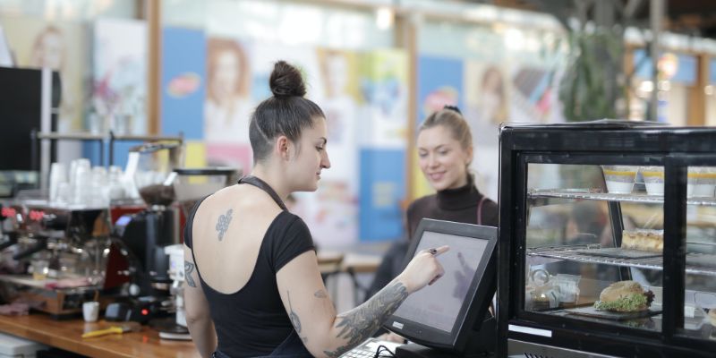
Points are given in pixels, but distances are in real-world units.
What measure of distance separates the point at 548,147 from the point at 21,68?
329cm

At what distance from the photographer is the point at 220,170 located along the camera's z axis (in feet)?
12.2

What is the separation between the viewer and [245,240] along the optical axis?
7.29ft

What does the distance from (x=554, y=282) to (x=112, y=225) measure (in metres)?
1.98

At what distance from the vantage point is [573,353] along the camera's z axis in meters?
2.23

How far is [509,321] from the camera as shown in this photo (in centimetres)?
235

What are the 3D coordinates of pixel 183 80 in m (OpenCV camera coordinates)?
(-1.79, -1.01, 9.04)

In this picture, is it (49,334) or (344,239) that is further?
(344,239)

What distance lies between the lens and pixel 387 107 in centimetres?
1112

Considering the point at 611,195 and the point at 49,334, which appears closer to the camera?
the point at 611,195

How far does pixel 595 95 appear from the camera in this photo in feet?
24.5

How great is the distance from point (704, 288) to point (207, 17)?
800 cm

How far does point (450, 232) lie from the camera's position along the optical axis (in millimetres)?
2641

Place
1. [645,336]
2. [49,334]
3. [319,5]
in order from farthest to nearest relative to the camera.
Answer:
[319,5] > [49,334] > [645,336]

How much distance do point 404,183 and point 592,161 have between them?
9.21m

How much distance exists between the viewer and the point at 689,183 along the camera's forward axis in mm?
2062

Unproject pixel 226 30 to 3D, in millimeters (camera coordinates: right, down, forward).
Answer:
(-1476, -1667, 9867)

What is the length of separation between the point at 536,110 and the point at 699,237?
9859mm

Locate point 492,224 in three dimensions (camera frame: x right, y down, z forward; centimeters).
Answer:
(53, 18, 342)

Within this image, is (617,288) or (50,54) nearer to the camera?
(617,288)

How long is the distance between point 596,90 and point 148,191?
15.8ft

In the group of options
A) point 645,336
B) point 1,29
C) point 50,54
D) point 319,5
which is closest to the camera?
point 645,336

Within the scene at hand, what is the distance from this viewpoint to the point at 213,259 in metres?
2.32
